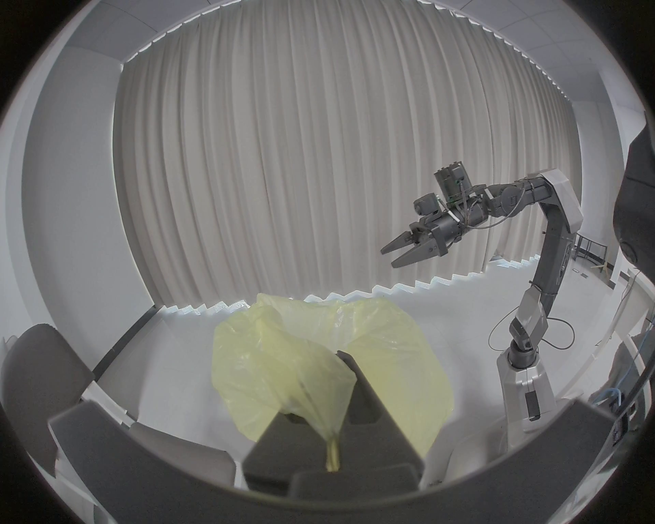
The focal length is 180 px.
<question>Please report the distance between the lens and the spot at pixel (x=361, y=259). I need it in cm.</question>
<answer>135</answer>
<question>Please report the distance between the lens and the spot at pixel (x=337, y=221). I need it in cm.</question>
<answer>123</answer>
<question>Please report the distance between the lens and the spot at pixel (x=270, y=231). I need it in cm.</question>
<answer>126</answer>
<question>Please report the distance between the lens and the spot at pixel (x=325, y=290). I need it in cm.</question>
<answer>145</answer>
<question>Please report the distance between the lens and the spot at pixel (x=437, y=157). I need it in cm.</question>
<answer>102</answer>
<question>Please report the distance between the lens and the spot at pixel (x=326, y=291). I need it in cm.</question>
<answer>146</answer>
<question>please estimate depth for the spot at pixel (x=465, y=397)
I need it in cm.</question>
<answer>57</answer>
